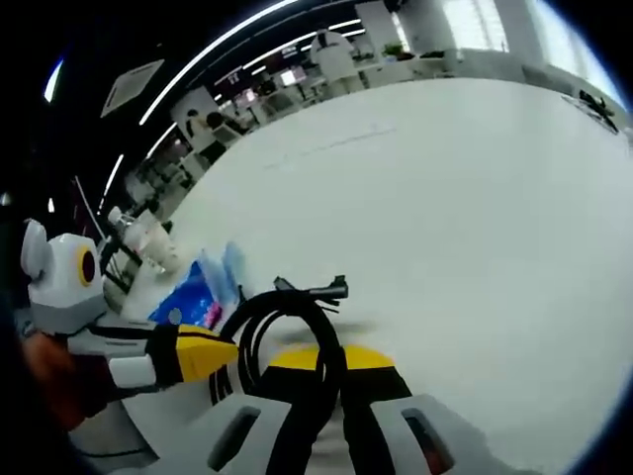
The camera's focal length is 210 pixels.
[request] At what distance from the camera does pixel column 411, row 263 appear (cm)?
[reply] 15.9 centimeters.
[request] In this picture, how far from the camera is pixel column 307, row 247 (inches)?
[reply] 8.6 inches.
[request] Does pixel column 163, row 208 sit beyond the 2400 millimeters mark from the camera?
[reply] Yes.
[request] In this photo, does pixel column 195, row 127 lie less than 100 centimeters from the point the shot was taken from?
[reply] No.
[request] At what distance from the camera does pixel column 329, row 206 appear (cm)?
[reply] 24.8 centimeters.
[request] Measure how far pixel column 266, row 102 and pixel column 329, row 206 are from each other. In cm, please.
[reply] 269.2 centimeters.
